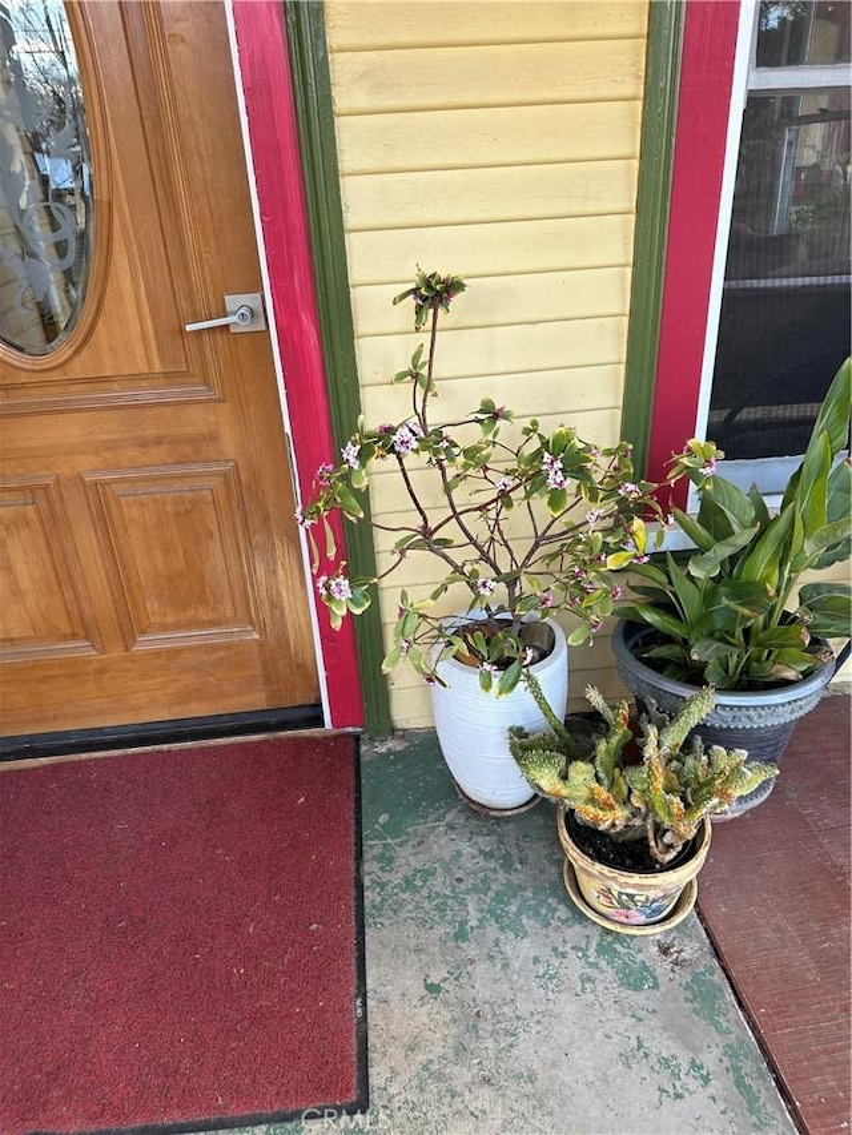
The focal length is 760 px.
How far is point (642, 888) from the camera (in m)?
1.52
